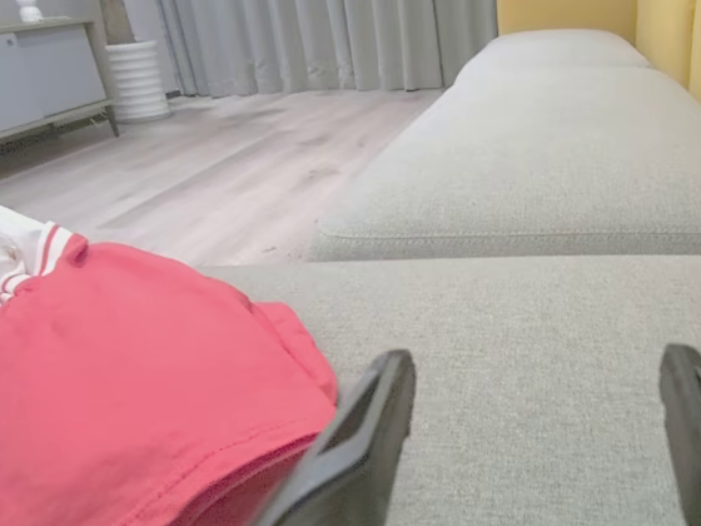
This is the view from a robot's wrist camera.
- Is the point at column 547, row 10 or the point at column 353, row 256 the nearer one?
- the point at column 353, row 256
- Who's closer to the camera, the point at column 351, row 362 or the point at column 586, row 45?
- the point at column 351, row 362
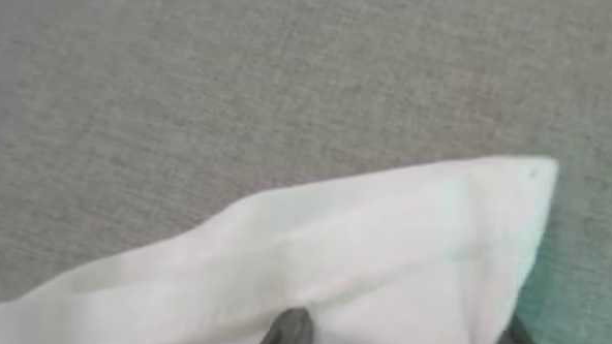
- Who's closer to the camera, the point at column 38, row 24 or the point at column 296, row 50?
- the point at column 296, row 50
